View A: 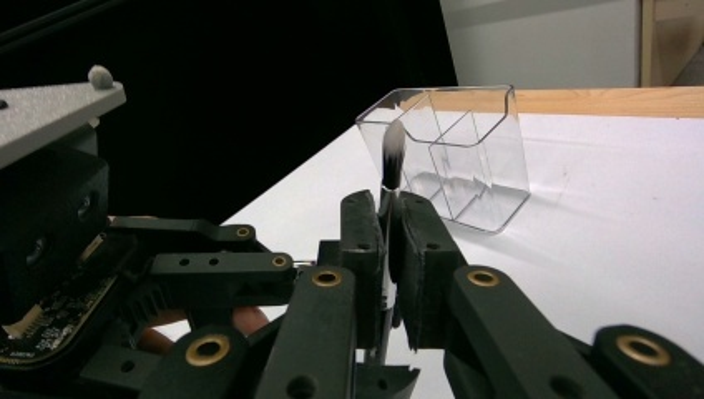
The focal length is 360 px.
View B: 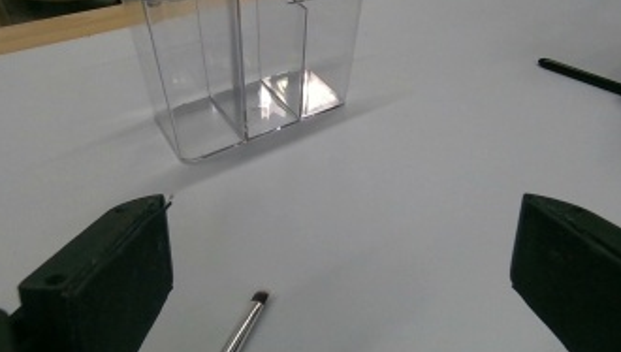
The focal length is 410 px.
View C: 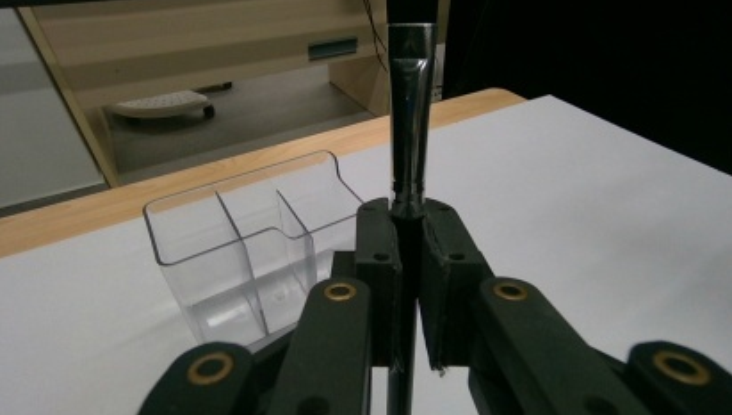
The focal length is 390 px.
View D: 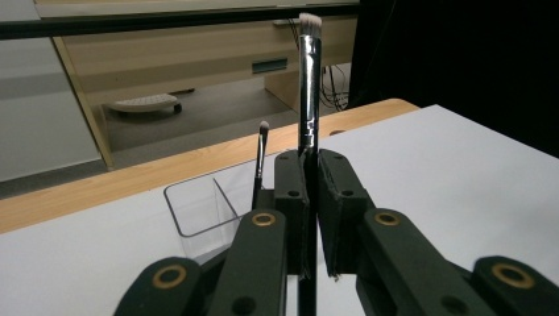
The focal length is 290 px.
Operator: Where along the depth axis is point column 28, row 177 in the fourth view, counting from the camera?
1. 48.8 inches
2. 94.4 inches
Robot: 1
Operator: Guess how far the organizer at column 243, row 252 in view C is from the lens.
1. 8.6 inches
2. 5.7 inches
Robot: 1
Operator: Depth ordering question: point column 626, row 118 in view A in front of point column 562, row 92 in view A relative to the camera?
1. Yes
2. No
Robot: 1
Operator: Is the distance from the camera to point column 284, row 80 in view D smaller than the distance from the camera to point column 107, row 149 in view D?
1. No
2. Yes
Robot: 1
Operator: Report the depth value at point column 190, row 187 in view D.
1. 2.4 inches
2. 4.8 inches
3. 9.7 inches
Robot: 3
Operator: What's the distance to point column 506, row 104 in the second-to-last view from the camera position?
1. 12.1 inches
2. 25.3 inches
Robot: 2
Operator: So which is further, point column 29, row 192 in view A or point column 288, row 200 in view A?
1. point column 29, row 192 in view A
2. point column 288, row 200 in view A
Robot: 2
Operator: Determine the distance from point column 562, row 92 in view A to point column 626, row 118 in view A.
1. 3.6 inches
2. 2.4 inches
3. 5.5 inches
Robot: 3
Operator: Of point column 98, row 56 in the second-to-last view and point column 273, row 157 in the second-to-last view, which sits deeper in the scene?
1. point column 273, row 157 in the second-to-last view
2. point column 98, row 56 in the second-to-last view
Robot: 2
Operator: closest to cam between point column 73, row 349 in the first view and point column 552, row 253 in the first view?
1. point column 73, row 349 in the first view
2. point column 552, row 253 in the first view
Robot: 1
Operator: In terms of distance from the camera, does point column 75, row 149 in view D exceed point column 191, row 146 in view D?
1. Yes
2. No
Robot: 2
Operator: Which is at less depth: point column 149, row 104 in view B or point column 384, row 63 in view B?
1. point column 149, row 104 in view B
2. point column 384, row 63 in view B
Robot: 1
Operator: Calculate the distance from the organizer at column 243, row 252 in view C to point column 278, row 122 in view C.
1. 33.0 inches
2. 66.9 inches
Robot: 2
